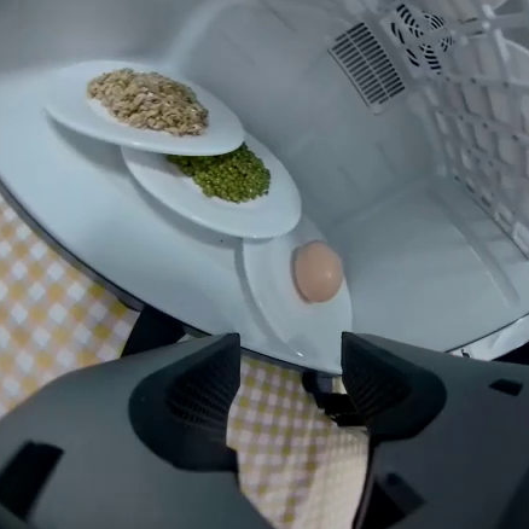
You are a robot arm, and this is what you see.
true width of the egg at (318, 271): 42 mm.
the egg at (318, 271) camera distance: 148 mm.
